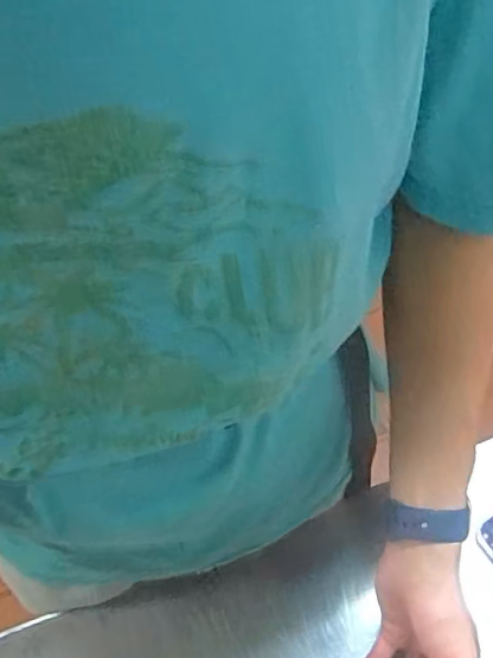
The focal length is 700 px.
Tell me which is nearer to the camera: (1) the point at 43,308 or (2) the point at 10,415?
(1) the point at 43,308

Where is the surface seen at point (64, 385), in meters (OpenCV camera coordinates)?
(-0.076, 0.027, 0.318)

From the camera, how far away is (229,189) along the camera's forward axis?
25.1cm

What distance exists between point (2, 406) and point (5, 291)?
70 mm

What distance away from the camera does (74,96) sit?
8.56 inches

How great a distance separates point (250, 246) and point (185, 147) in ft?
0.169

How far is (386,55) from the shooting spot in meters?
0.248

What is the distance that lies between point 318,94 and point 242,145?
29mm

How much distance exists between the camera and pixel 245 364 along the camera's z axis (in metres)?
0.311

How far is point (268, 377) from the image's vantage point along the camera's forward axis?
1.046 ft

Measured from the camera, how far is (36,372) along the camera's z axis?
0.314 m

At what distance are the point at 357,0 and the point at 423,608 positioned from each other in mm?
347

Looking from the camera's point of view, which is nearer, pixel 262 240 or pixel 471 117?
pixel 262 240

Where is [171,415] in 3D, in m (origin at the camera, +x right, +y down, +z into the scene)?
(-0.033, 0.041, 0.327)

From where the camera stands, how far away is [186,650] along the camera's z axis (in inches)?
22.51

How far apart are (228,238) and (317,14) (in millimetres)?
81

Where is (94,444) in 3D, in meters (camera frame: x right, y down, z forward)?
(-0.069, 0.056, 0.338)

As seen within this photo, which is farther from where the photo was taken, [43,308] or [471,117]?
[471,117]

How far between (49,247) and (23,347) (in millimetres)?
60

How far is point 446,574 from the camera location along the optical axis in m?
0.423

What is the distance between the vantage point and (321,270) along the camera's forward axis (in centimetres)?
28.8
